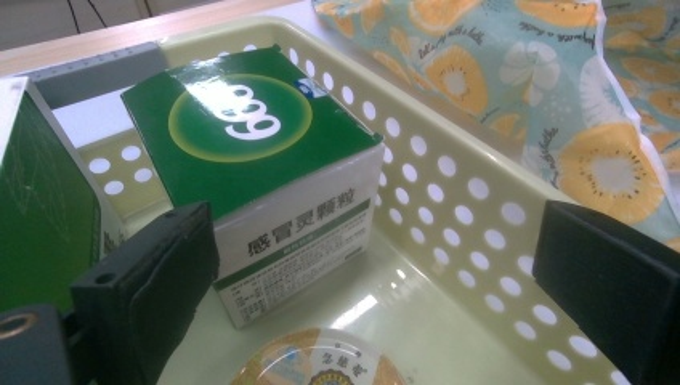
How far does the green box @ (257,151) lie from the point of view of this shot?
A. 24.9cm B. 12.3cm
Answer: B. 12.3cm
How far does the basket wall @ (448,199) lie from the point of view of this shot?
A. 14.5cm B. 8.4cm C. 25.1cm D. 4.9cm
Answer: A. 14.5cm
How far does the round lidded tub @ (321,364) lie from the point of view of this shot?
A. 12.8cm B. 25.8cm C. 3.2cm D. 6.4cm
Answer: A. 12.8cm
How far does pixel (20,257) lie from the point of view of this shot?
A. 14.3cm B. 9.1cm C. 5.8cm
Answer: B. 9.1cm
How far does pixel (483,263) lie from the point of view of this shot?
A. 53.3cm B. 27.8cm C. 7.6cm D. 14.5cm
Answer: D. 14.5cm
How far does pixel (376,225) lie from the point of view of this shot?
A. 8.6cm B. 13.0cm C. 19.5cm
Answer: C. 19.5cm
